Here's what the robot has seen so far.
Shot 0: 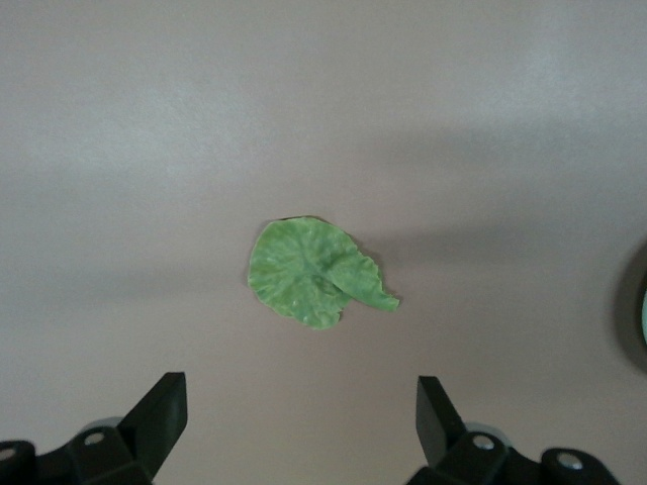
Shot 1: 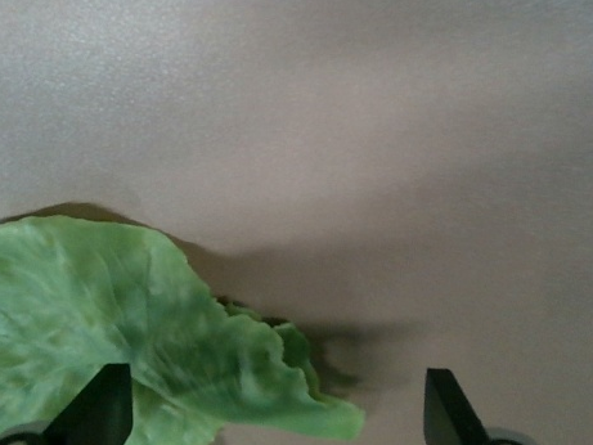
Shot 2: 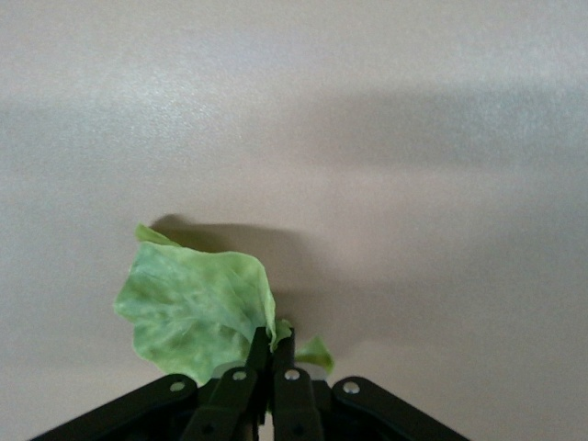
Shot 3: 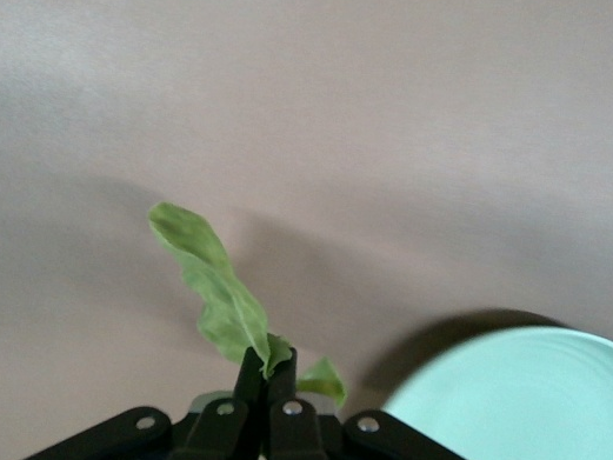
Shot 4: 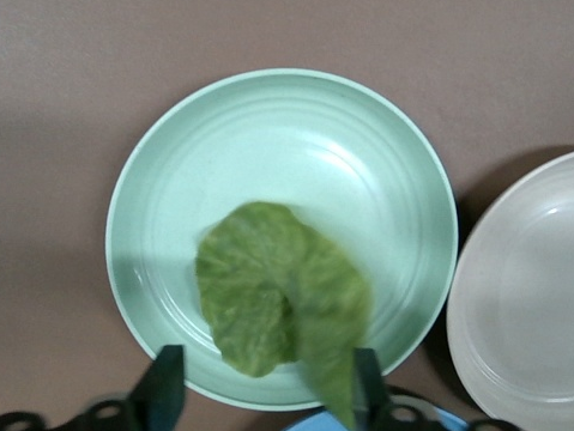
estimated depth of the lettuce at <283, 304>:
11 in
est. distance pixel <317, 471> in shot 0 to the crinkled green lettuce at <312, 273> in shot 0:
10 in
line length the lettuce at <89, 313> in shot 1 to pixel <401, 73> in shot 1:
5 in
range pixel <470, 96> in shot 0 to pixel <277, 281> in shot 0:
10 in
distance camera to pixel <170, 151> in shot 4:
10 in
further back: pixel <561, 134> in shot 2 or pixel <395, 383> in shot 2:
pixel <395, 383> in shot 2
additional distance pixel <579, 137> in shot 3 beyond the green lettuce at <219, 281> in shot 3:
4 in
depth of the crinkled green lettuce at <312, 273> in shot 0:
15 in
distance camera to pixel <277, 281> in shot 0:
15 in
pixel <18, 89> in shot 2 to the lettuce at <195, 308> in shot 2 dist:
5 in
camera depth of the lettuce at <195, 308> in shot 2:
6 in
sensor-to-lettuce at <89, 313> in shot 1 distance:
7 in
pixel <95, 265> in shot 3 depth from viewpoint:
10 in
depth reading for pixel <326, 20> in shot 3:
9 in
